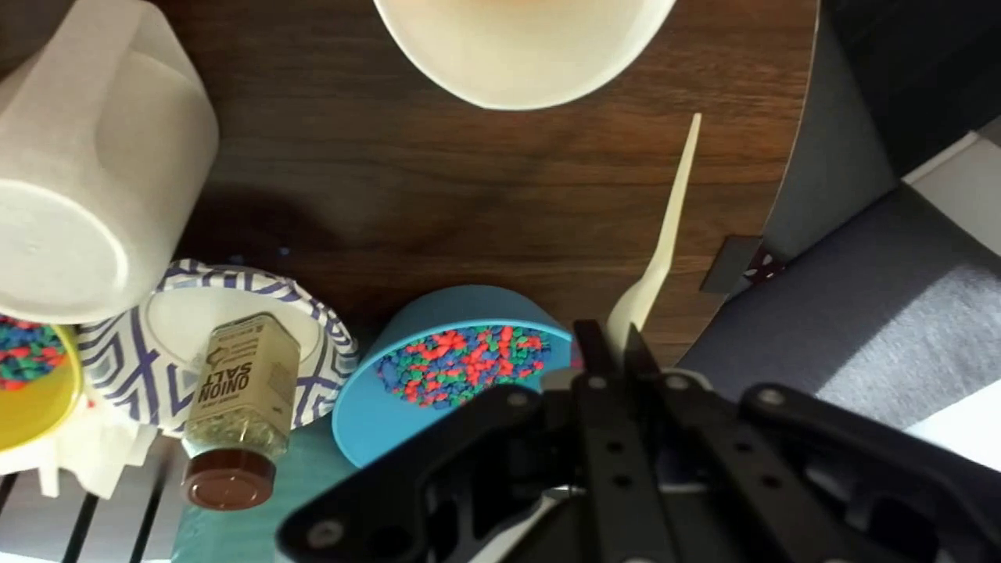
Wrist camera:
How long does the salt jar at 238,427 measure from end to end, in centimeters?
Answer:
Roughly 11.5 cm.
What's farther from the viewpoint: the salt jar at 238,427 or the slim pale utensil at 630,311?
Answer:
The salt jar, it's more distant.
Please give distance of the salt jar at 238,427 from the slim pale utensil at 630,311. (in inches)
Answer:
About 9.5 in, straight-line.
